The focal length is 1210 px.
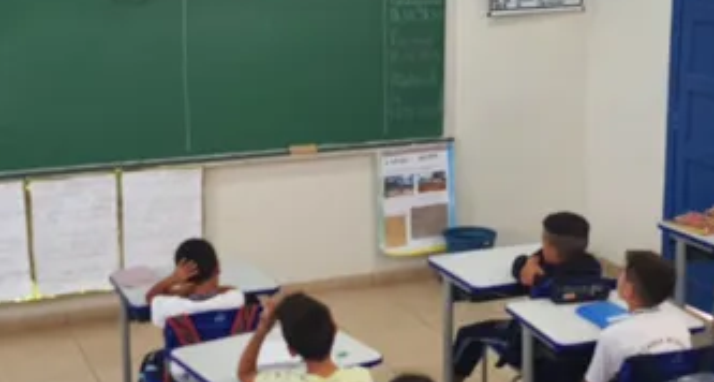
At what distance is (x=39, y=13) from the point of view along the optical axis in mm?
6022

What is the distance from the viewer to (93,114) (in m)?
6.25

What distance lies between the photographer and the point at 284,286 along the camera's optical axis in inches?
269

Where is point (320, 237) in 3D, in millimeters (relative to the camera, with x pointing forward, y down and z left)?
(6878, 261, 207)

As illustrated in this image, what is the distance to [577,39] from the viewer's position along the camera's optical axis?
285 inches

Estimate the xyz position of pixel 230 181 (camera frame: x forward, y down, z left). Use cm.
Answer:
(661, -5, 69)

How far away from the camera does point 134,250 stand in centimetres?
643

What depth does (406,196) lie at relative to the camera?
22.9 ft

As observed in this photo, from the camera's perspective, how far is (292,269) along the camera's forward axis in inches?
270

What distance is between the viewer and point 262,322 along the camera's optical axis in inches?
152

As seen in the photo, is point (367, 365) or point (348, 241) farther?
point (348, 241)

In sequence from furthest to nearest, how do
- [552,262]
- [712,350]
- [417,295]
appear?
[417,295] > [552,262] > [712,350]

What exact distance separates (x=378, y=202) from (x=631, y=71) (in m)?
1.65

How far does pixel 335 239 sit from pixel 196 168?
946mm

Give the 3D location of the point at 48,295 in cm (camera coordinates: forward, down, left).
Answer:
(631, 54, 161)

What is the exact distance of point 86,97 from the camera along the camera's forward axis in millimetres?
6224

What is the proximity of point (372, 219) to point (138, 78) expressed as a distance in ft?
5.22

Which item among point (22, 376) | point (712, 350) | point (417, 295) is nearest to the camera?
point (712, 350)

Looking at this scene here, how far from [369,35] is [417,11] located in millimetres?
308

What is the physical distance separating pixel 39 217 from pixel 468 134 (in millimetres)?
2504

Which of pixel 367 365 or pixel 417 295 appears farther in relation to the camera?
pixel 417 295

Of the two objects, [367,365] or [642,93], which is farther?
[642,93]

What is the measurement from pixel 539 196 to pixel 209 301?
138 inches
